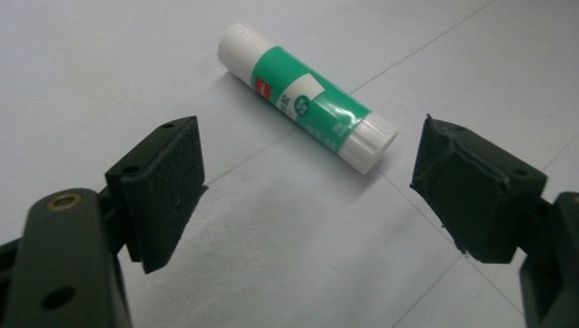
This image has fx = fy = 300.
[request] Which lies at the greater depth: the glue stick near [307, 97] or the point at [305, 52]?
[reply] Farther: the point at [305, 52]
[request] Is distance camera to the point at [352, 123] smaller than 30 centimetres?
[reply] Yes.
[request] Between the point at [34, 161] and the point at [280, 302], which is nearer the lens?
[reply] Looks like the point at [280, 302].
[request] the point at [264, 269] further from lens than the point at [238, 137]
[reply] No.
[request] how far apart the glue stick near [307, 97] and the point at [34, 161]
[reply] It's about 13.1 centimetres.
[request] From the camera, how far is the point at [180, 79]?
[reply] That's 16.3 centimetres.
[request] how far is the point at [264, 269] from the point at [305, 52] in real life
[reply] Looks like 12.3 centimetres.
